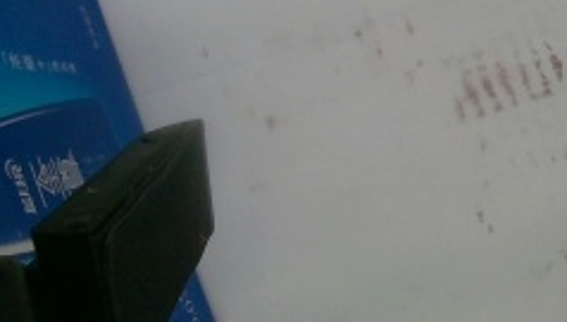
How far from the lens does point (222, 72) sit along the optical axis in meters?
0.323

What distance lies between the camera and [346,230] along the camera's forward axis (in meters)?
0.327

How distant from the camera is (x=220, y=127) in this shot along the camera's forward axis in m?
0.328

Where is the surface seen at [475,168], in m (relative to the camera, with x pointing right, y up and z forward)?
(0.120, -0.005, 0.311)

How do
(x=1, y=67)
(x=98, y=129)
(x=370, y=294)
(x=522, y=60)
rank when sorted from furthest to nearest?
(x=370, y=294)
(x=522, y=60)
(x=98, y=129)
(x=1, y=67)

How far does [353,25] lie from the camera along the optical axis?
309 millimetres

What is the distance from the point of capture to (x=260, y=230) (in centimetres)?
33.4

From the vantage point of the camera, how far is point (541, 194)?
1.011ft

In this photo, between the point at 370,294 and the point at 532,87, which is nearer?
the point at 532,87

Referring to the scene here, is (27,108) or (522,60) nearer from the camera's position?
(27,108)

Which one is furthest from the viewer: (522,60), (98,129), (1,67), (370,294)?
(370,294)

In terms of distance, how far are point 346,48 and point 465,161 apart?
10.2 cm

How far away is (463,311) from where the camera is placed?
326 millimetres

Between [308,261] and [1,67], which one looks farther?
[308,261]

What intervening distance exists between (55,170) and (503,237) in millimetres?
251

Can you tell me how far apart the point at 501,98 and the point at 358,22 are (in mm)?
100

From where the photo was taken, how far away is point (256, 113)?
12.76 inches

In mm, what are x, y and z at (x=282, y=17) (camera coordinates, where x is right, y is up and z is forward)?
(0, 88, 314)

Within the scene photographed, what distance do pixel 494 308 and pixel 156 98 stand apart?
0.250 meters

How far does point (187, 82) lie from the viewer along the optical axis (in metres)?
0.327

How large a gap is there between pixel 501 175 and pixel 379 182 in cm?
7.6

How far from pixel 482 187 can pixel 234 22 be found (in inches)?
7.26

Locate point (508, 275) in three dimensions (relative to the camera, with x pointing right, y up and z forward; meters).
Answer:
(0.143, -0.073, 0.319)
